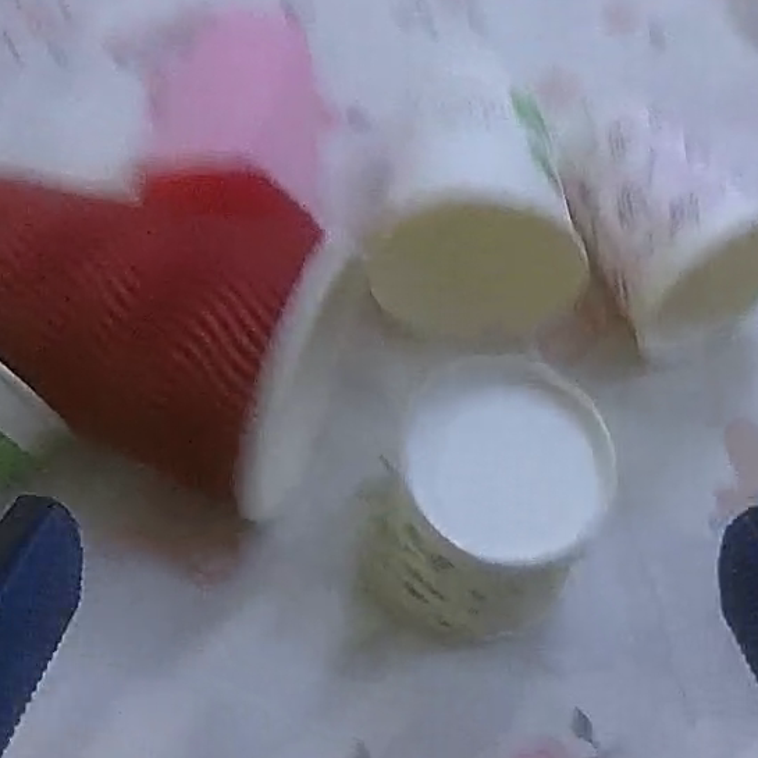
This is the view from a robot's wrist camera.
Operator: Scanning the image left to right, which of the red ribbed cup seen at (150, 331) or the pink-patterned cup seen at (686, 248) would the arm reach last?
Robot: the pink-patterned cup
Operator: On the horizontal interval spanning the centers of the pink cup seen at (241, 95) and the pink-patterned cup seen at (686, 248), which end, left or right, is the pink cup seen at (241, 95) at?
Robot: left
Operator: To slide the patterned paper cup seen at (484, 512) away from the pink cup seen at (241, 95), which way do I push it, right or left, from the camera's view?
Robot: right
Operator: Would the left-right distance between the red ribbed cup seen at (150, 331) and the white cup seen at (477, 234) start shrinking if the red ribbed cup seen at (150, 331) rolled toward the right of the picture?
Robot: yes
